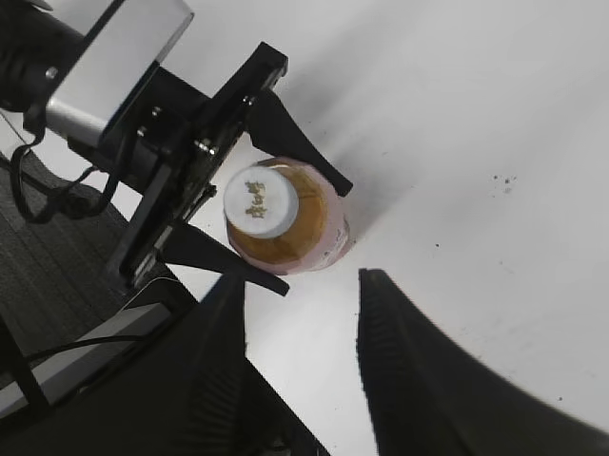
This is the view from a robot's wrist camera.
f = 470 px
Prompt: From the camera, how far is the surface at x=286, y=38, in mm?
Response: 435 mm

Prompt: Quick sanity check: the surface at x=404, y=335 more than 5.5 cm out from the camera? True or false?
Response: true

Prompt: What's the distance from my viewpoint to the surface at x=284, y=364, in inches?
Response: 15.7 in

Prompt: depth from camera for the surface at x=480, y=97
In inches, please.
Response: 15.8 in

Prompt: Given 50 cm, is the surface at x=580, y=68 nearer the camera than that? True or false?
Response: true

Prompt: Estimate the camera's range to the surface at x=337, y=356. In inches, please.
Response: 15.4 in

